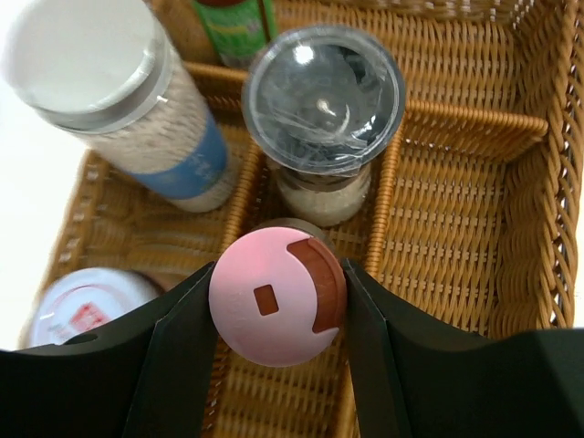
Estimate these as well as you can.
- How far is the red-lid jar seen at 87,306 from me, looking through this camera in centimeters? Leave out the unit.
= 16.4
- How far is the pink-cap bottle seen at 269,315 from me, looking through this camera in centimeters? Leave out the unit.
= 11.1
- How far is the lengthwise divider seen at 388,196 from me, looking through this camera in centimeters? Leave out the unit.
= 20.8
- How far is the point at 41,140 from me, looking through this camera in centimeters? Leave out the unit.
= 30.2
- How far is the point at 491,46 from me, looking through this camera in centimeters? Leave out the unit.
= 27.2
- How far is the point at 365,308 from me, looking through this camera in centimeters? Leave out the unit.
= 9.4
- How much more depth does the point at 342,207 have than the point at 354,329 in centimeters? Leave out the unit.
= 12.5
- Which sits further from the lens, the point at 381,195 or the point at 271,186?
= point at 271,186
